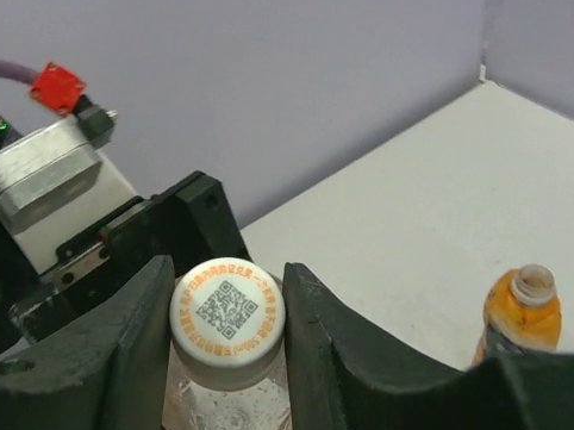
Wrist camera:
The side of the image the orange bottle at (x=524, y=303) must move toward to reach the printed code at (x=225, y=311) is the left.
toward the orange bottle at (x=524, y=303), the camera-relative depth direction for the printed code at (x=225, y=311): farther
